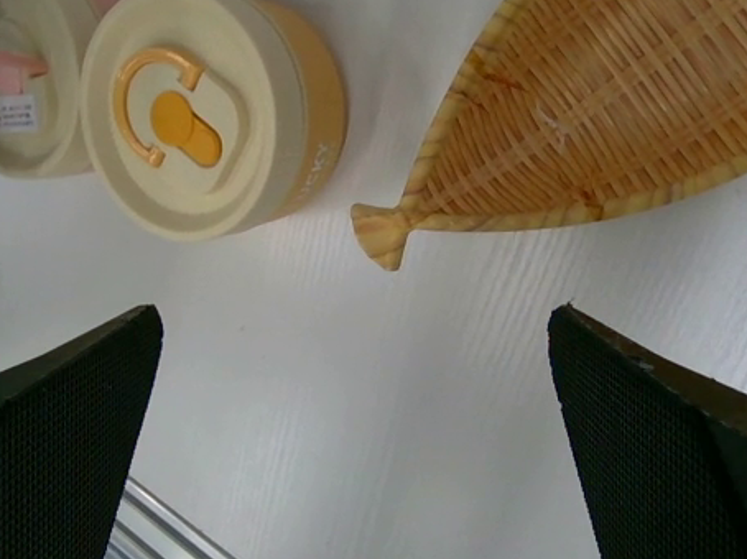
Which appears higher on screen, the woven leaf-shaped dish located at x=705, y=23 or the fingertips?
The woven leaf-shaped dish located at x=705, y=23
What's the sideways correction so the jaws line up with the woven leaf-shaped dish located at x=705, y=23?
Right 128 mm
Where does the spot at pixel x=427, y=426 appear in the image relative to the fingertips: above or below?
Below
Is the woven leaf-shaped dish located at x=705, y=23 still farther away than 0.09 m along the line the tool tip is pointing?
Yes
